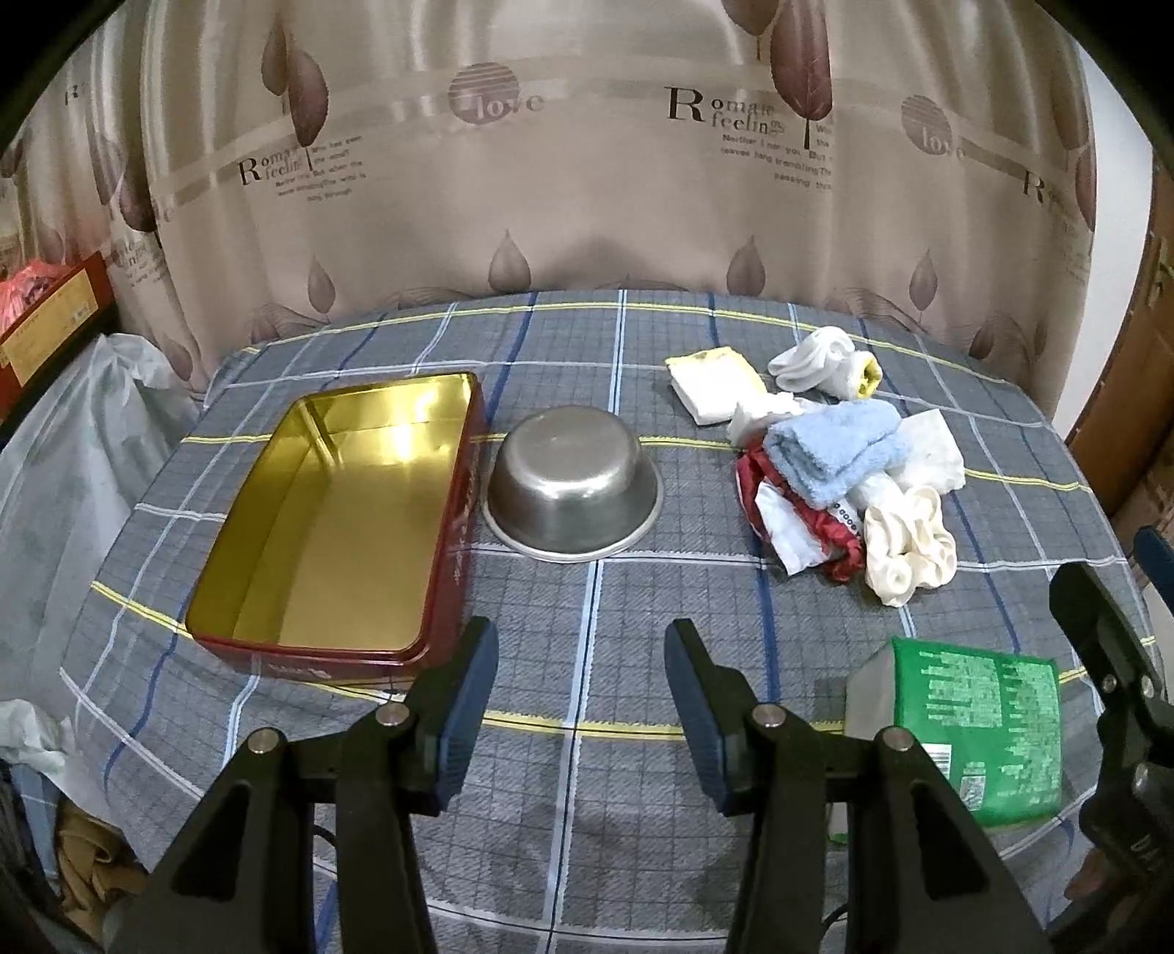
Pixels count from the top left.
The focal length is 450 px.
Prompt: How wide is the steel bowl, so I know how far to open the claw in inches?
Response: 4.5

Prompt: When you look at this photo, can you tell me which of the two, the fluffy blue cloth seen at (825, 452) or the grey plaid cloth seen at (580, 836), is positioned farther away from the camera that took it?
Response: fluffy blue cloth

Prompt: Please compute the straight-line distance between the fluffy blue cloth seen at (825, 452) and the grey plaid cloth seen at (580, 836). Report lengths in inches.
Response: 10.0

